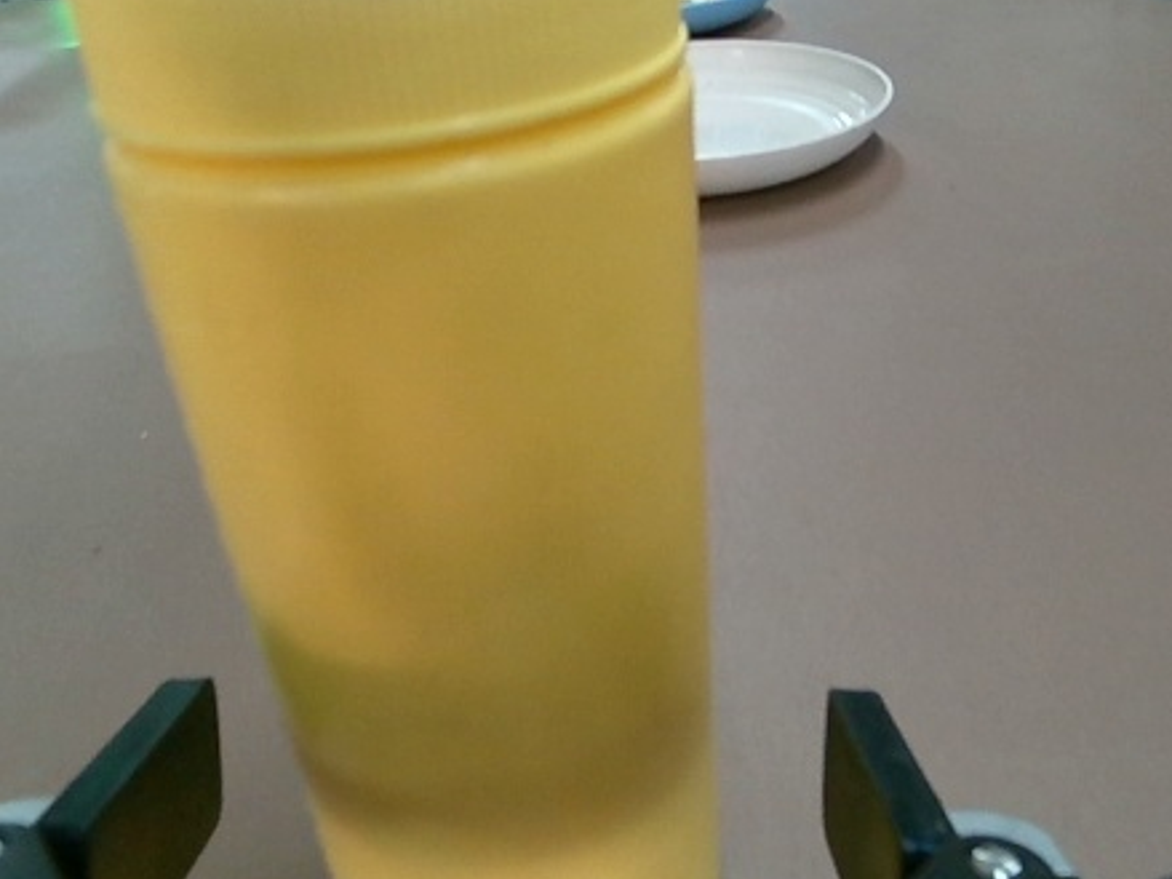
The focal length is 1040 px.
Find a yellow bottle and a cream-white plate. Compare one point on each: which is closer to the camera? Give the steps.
Yellow bottle: at (383, 38), depth ≈ 8.2 cm
Cream-white plate: at (786, 110), depth ≈ 52.9 cm
Depths: 8.2 < 52.9
Closer: yellow bottle
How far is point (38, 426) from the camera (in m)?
0.330
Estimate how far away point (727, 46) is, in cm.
58.6
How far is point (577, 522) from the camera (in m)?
0.109
